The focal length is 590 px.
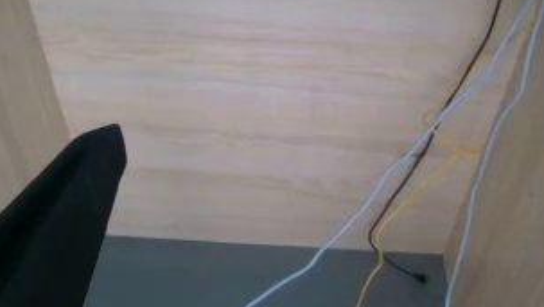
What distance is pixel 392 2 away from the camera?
868mm

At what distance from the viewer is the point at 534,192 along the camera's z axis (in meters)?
0.826

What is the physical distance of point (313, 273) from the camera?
1.214 m

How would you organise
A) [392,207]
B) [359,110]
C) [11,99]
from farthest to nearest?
1. [392,207]
2. [359,110]
3. [11,99]

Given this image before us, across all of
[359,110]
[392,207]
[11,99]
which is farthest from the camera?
[392,207]

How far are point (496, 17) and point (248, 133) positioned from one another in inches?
17.56

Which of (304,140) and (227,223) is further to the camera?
(227,223)

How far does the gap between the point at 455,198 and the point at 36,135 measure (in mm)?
732

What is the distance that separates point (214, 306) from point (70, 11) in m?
0.593

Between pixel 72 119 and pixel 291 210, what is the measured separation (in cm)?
43.3

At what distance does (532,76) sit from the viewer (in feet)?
2.822

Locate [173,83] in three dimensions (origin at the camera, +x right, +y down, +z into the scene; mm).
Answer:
(-157, -111, 1003)

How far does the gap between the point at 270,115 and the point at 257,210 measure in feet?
0.798

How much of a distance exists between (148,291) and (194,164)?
281 mm

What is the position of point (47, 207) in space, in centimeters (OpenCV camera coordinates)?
(-3.8, 0.9, 10.6)

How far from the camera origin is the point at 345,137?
1.049m

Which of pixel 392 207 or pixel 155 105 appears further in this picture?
pixel 392 207

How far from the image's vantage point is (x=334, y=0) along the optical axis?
87.6cm

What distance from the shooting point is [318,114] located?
1.019 m

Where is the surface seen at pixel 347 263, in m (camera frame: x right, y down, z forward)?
(0.156, 0.226, 1.228)

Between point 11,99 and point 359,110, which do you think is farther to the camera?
point 359,110

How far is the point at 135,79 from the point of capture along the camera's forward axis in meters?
1.004

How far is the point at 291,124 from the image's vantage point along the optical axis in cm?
104.1
